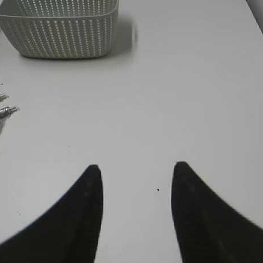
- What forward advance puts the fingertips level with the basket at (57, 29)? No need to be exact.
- ~0.38 m
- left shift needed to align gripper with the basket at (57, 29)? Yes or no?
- Yes
